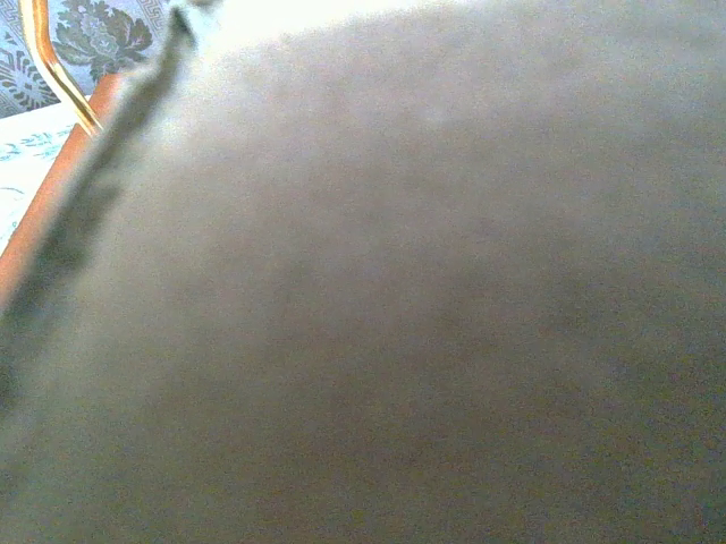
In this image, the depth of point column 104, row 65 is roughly 336 mm.
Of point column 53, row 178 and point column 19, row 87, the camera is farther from point column 19, row 87.
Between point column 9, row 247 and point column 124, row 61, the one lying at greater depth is point column 124, row 61.
